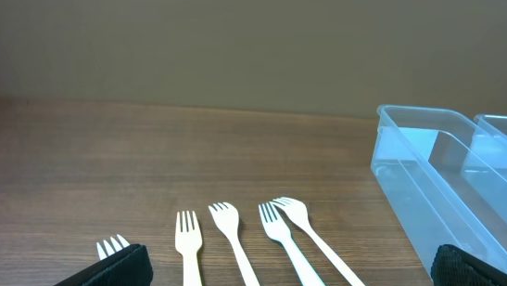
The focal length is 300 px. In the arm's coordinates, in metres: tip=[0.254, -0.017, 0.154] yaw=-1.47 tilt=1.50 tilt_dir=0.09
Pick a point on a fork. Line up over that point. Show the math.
Fork: pixel (310, 285)
Where the gripper would land: below the picture
Gap right in the picture ≈ 0.034 m
Gap up in the picture ≈ 0.112 m
Picture right, in the arm's axes = (cos(yaw), sin(yaw)) = (cos(-1.47), sin(-1.47)) = (0.101, -0.995)
Picture up, in the arm's axes = (-sin(yaw), cos(yaw)) = (0.995, 0.101)
Move = gap right × picture right + gap up × picture up = 0.034 × (0.101, -0.995) + 0.112 × (0.995, 0.101) = (0.115, -0.023) m
New position = tip + move = (0.254, -0.017) + (0.115, -0.023) = (0.369, -0.040) m
Distance to move = √(0.115² + (-0.023)²) = 0.117 m
Lined up before moving (within 0.02 m)? 0.117 ≥ 0.02, so no
